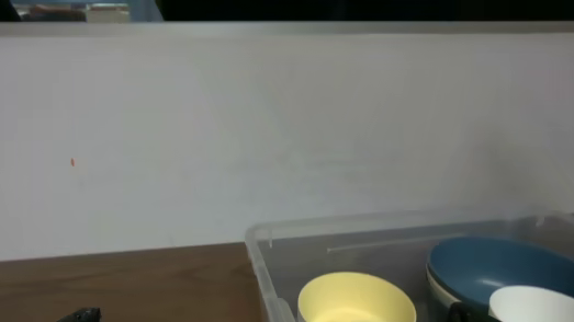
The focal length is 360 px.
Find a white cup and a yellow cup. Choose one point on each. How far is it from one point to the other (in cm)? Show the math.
White cup: pixel (554, 318), depth ≈ 27.0 cm
Yellow cup: pixel (345, 297), depth ≈ 41.8 cm
Gap in the image plane ≈ 13.1 cm
Depth gap = 41.8 - 27.0 = 14.8 cm
Straight-line distance = sqrt(gap in the image plane^2 + depth gap^2) = sqrt(13.1^2 + 14.8^2) = 19.8 cm
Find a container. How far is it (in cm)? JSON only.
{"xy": [376, 244], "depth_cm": 44.2}
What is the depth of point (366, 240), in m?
0.44
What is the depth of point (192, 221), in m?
0.65
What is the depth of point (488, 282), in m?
0.44
